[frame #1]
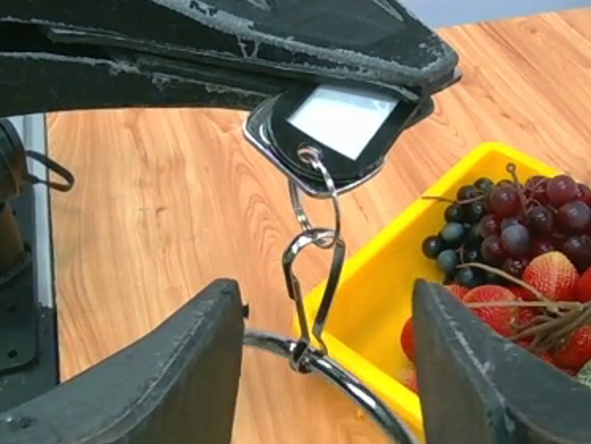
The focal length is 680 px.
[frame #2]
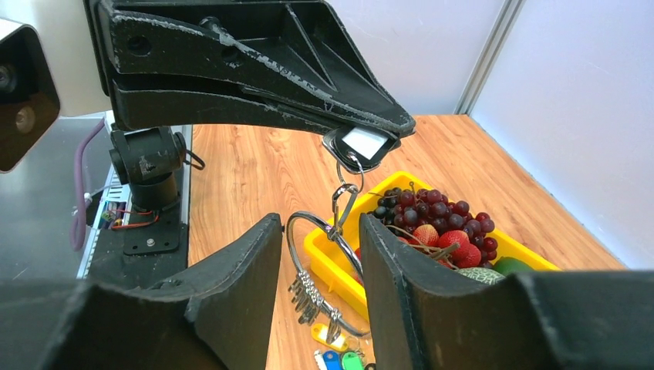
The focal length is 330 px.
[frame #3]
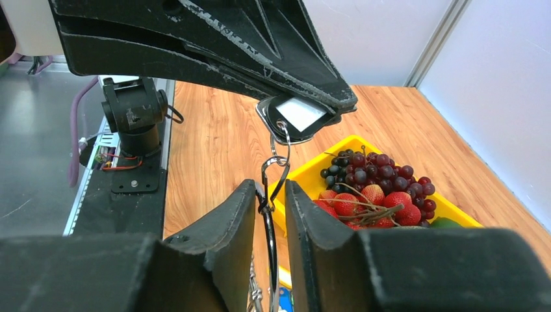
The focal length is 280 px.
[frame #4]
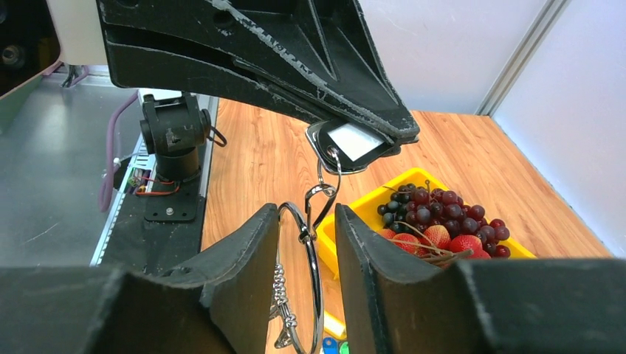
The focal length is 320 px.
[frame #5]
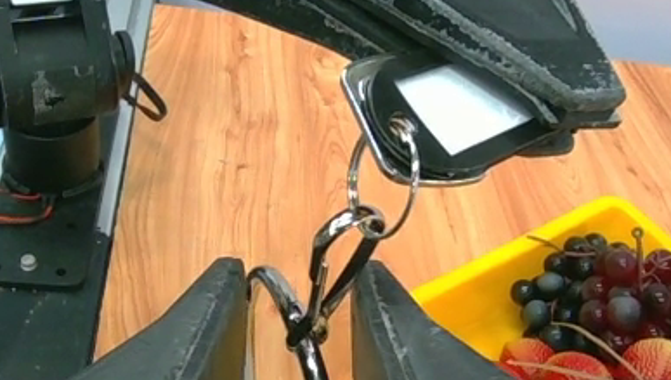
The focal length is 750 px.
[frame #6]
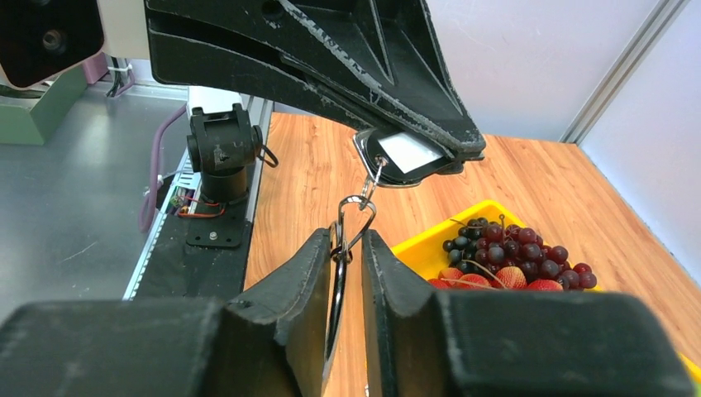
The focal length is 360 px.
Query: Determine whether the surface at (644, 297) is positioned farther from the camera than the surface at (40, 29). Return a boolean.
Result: True
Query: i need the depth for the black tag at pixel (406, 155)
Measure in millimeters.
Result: Roughly 114 millimeters
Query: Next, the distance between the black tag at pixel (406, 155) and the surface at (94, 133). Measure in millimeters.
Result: Roughly 652 millimeters
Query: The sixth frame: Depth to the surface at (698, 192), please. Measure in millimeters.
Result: Roughly 595 millimeters
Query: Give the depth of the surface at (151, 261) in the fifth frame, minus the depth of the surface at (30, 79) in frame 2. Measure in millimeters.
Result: 374 millimeters
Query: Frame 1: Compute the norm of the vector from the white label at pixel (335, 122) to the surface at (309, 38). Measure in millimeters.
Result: Roughly 16 millimeters
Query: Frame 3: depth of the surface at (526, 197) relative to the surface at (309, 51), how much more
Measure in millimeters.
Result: Roughly 455 millimeters
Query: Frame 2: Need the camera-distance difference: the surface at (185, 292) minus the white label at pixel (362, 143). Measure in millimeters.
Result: Roughly -78 millimeters
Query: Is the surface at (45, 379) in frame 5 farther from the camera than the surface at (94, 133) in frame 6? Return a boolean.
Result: False
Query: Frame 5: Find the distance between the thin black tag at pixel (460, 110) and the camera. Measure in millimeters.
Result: Roughly 117 millimeters
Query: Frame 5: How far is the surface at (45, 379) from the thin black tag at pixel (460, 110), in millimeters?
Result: Roughly 375 millimeters
